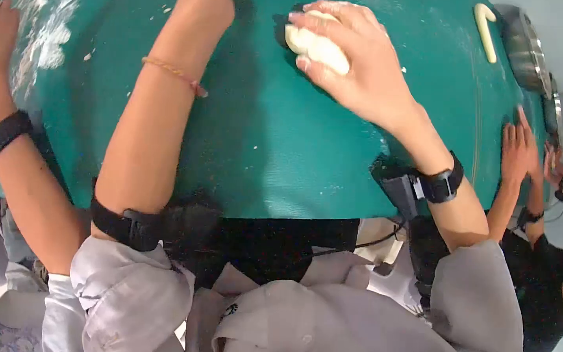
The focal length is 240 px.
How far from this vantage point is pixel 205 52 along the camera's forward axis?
171 millimetres

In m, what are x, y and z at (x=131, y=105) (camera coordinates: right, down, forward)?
(-0.109, -0.053, 0.149)

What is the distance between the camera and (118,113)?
15.1 cm

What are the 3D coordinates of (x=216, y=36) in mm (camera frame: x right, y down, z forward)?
(-53, -117, 173)

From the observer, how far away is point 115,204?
0.491ft

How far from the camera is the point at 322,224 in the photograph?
0.40m

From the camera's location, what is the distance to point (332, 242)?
1.330 ft

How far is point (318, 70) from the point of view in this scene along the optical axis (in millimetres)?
205

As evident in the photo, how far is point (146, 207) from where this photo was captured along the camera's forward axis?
0.17 m

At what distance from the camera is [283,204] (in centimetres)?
26.1

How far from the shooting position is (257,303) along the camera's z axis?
24.4 centimetres
